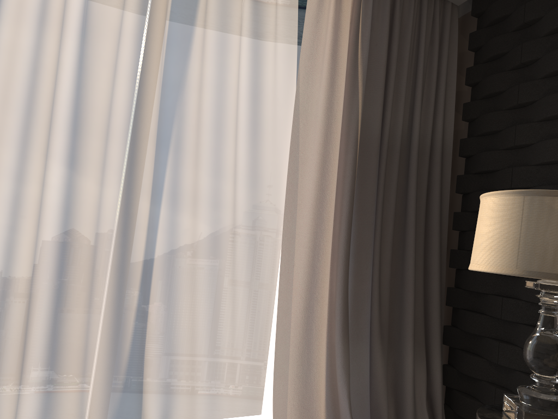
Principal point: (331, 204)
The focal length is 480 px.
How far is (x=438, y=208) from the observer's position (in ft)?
8.43

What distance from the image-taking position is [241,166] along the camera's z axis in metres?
2.11

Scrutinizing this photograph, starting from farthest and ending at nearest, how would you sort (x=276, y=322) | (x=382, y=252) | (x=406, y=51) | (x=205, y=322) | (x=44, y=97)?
(x=406, y=51), (x=382, y=252), (x=276, y=322), (x=205, y=322), (x=44, y=97)

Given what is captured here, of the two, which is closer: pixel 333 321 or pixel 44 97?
pixel 44 97

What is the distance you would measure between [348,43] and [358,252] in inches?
41.1

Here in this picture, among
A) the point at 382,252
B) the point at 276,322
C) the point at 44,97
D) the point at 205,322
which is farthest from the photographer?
the point at 382,252

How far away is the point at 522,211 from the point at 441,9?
6.27 ft

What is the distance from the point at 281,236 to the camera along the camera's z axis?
217 cm

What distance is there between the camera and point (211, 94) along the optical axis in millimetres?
2019

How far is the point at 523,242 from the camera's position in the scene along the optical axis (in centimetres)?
123

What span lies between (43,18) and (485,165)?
76.9 inches

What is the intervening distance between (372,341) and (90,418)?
3.96 ft

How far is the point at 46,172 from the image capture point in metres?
1.69

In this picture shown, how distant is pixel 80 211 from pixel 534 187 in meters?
1.82

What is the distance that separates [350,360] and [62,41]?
5.75 feet

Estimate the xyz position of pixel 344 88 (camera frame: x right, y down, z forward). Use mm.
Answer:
(60, -556, 2288)

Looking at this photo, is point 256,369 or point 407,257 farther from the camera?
point 407,257

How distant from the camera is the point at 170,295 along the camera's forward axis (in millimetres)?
1898

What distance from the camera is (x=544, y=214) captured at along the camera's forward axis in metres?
1.22

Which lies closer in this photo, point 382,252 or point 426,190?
point 382,252

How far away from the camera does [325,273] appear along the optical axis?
2.17m

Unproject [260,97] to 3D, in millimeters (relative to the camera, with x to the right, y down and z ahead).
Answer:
(-314, -472, 2109)

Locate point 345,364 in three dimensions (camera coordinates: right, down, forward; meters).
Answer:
(0.06, 0.71, 2.12)
